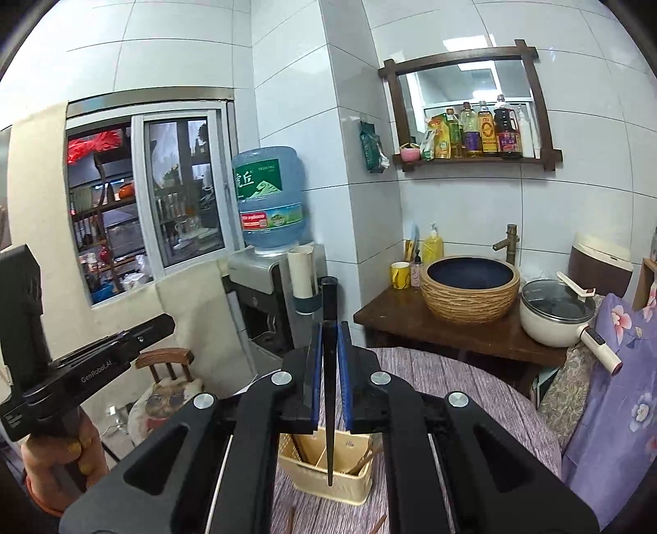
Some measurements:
How far is point (314,287) from point (400,106)?
(A) 2199 mm (B) 1410 mm (C) 904 mm
C
From this vantage point, how far off is point (326,161)?
(A) 892 mm (B) 477 mm
A
In three-dimensional space, how far apart are point (445,70) and point (326,161)?
(A) 715 mm (B) 383 mm
A
